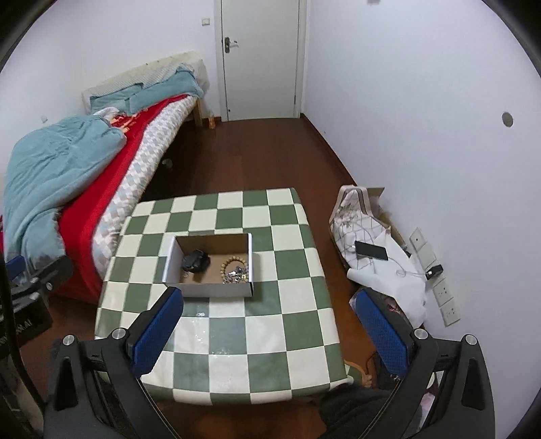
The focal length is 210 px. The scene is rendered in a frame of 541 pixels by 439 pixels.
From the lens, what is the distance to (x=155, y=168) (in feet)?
2.83

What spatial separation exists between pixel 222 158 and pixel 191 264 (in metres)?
1.39

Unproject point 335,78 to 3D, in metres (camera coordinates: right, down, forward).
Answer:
(0.508, -1.164, 1.233)

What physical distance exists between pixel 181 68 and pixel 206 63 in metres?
0.27

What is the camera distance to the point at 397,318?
0.08 m

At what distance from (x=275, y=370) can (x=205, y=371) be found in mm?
136

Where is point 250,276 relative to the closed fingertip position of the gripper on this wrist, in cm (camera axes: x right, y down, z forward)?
(-3.7, 5.1, 25.4)

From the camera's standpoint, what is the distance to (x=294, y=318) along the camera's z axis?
0.40 metres

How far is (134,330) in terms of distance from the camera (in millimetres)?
68

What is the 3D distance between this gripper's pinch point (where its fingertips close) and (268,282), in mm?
334

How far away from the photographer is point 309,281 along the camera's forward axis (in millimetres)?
455

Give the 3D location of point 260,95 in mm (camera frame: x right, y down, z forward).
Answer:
(-95, -1504, 1997)

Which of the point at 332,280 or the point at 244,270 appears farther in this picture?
the point at 332,280

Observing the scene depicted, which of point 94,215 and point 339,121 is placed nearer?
point 94,215

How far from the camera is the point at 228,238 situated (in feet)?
1.51

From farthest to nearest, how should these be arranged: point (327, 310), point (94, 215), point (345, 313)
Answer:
point (345, 313), point (94, 215), point (327, 310)

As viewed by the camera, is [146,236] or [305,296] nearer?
[305,296]

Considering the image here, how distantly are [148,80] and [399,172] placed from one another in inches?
94.79

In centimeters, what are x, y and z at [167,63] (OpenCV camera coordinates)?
(-105.2, -171.1, 144.3)

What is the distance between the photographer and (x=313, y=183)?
1.41 meters

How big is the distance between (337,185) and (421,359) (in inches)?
58.04

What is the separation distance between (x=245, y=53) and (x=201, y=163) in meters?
1.33

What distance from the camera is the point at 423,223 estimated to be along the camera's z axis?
2.317 ft

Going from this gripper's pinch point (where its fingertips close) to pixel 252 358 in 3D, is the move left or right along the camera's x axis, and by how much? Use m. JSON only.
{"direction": "left", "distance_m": 0.034}

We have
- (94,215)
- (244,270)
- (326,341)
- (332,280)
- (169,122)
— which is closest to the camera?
(326,341)

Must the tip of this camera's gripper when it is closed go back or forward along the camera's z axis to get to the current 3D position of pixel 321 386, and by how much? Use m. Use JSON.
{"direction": "forward", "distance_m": 0.174}

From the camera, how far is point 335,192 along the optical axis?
4.478 feet
